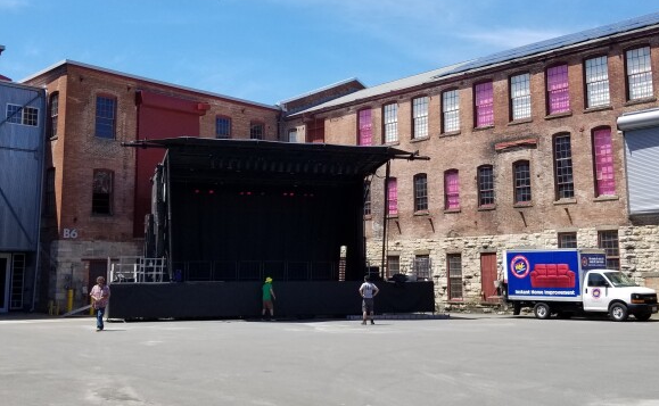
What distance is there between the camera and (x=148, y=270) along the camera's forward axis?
31826mm

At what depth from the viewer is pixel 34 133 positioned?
36.7 metres

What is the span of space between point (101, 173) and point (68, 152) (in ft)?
6.59

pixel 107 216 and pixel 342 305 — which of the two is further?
pixel 107 216

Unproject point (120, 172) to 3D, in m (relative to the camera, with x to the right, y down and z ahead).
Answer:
(-10.16, -1.49, 37.35)

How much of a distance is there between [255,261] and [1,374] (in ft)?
73.3

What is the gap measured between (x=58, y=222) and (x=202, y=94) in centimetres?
1059

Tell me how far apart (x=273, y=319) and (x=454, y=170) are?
43.9ft

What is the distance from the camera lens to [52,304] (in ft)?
112

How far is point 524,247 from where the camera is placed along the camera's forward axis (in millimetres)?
34258

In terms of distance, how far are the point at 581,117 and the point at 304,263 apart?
534 inches

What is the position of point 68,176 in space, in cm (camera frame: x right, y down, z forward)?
(-1200, -120, 3542)

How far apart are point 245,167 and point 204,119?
33.8ft

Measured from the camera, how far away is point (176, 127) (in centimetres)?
3981

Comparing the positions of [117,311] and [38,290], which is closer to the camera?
[117,311]

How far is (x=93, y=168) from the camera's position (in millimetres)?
36421

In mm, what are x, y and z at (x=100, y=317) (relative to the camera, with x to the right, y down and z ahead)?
(-6656, 3339, 22588)

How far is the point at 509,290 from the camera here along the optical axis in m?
30.8

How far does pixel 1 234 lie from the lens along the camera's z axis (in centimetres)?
3522

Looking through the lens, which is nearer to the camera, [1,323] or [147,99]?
[1,323]

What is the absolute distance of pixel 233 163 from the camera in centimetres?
3126
